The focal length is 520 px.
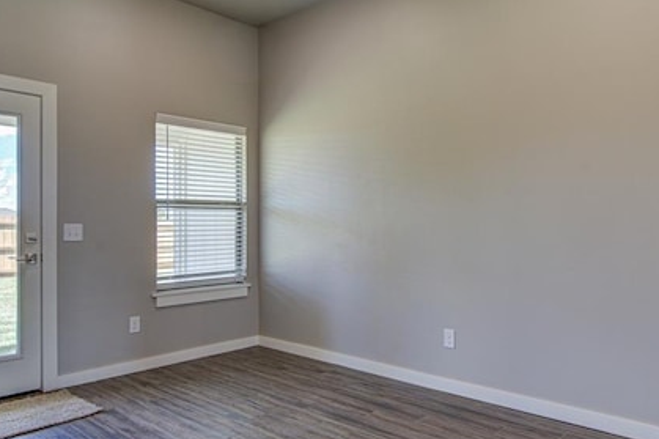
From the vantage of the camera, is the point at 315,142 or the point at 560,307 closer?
the point at 560,307

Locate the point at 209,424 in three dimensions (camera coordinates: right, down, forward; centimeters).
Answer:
(-71, 123, 314)

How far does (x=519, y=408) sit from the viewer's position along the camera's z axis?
3.29 metres

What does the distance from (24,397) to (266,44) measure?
356 cm

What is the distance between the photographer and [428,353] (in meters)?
3.81

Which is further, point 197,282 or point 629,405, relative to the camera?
point 197,282

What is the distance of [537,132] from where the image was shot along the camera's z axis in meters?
3.23

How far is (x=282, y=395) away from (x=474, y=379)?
52.4 inches

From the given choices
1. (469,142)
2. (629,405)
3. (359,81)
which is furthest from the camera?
(359,81)

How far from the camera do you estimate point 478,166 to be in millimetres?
3515

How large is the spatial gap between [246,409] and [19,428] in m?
1.28

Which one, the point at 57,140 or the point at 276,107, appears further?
the point at 276,107

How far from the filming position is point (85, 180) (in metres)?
3.99

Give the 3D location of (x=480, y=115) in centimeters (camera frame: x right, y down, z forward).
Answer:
(102, -70, 351)

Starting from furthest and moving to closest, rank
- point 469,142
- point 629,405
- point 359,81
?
point 359,81 > point 469,142 > point 629,405

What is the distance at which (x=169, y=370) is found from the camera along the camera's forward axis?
14.0 ft

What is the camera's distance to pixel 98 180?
4.06 metres

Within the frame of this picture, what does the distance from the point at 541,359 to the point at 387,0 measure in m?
2.85

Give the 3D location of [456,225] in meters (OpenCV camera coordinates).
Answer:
(0.89, 0.04, 3.62)

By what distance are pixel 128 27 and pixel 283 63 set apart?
1.35 m

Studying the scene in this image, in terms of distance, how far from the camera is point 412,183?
3898 millimetres

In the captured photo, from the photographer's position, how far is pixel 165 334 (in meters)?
4.46

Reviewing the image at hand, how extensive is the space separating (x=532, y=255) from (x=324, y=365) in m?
2.01
